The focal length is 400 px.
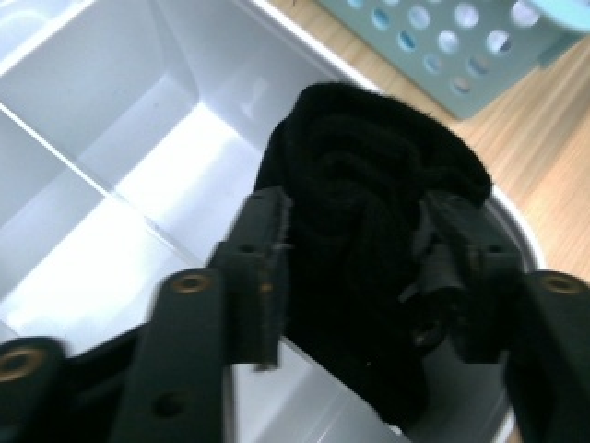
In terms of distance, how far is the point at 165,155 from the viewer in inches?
6.88

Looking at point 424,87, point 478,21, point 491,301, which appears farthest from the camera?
point 424,87

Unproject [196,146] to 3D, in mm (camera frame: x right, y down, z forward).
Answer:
(-42, -32, 177)

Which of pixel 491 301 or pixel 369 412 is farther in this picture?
pixel 369 412

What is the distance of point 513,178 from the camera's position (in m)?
0.185

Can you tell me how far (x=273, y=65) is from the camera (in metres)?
0.125

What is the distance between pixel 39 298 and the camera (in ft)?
0.527

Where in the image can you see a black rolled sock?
[371,139]

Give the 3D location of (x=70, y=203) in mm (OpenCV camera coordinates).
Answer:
(-89, -7, 168)

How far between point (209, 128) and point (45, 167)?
6.4cm

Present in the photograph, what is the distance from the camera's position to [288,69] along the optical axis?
4.79 inches

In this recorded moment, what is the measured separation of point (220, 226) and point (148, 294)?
3.9 centimetres

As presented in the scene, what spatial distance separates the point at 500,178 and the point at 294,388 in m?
0.134

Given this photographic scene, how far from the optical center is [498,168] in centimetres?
18.5

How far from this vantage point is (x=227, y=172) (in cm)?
17.5

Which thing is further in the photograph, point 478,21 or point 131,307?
point 131,307

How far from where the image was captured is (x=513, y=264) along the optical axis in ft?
0.231

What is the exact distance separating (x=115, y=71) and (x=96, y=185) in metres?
0.045
